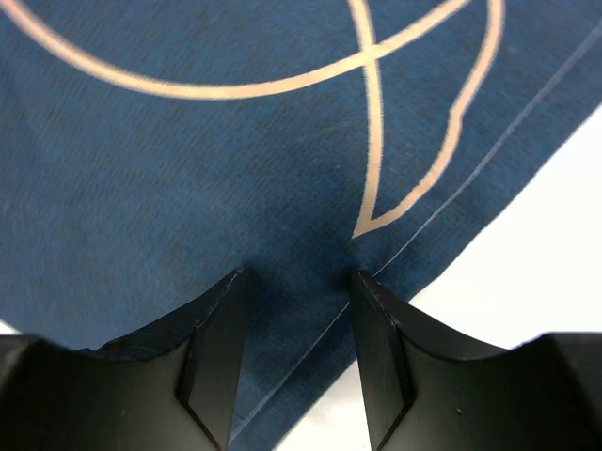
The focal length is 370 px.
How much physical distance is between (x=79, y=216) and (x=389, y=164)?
0.412ft

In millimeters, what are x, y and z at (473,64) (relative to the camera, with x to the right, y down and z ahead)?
(62, -56, 128)

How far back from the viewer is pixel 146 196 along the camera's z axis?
0.482 feet

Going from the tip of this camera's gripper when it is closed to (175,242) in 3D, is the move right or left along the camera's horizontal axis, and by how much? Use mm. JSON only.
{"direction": "left", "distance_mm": 49}

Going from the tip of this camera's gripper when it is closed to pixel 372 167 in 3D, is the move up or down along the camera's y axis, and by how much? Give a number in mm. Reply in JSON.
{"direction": "up", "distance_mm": 42}

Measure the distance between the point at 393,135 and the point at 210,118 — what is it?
0.069 metres

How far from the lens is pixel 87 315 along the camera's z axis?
6.20 inches

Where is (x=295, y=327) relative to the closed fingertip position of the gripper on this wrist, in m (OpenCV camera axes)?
(-0.001, 0.023, 0.007)

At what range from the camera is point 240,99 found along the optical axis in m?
0.137

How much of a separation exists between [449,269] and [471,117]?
0.190 feet

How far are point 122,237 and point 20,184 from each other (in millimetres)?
47

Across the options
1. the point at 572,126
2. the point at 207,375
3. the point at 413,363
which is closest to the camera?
the point at 413,363

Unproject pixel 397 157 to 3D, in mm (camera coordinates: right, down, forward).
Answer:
(37, -25, 137)

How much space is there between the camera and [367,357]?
0.110 meters

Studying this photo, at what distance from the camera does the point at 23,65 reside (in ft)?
0.460

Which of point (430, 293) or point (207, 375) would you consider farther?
point (430, 293)

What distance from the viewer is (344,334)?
0.155m

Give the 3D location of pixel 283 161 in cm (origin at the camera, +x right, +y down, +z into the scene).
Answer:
(-0.5, -2.4, 14.0)

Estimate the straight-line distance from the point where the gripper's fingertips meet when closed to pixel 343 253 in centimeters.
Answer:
2.0

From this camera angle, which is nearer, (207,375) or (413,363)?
(413,363)

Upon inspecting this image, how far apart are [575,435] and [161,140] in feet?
0.473

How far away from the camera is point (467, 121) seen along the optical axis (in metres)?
0.133

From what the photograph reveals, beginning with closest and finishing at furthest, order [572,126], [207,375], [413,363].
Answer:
[413,363] → [207,375] → [572,126]

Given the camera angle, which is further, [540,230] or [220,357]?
[540,230]

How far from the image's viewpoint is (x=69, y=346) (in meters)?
0.160

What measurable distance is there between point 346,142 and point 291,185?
26mm

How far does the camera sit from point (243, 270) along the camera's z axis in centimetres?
14.2
